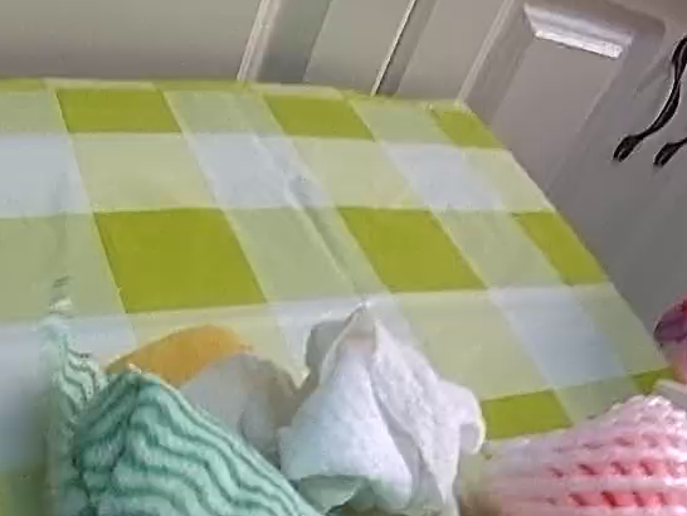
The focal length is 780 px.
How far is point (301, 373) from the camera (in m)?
0.28
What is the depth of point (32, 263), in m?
0.28
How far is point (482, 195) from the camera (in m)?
0.40
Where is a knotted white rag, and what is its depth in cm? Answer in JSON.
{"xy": [376, 433], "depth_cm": 16.9}
